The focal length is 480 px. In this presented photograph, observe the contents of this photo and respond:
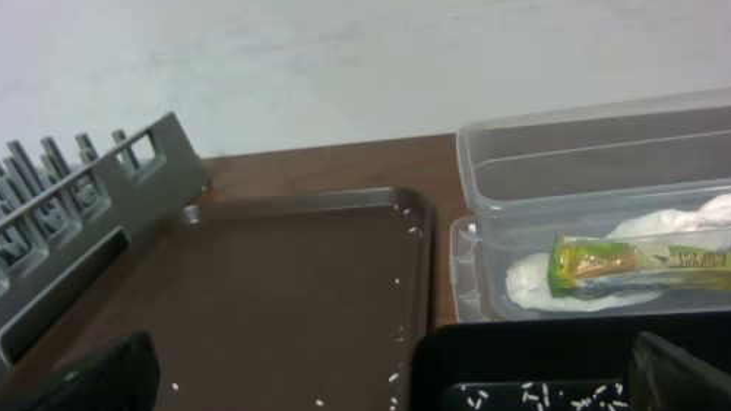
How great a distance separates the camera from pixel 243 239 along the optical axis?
478 mm

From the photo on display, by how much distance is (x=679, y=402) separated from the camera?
0.252ft

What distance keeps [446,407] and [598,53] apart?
1.482 feet

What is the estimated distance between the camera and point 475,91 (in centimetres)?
58.2

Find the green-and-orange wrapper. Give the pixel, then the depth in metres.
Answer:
(652, 264), 0.298 metres

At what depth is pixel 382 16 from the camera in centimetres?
55.7

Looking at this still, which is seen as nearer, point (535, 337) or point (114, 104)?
point (535, 337)

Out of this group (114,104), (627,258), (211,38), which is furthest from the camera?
(114,104)

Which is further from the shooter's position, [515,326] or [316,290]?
[316,290]

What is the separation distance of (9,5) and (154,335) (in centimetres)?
53.4

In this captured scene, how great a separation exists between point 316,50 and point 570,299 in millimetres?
429

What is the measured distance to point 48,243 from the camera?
412 millimetres

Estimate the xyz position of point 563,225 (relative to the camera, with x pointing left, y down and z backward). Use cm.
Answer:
(-12.7, 1.3, -29.9)

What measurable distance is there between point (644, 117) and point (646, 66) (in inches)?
9.18

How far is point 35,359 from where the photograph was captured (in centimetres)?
37.1

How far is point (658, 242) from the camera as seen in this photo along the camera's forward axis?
314 mm

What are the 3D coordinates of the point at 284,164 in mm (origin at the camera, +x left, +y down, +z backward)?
(105, -54, -624)

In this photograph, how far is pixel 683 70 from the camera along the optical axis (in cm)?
52.8
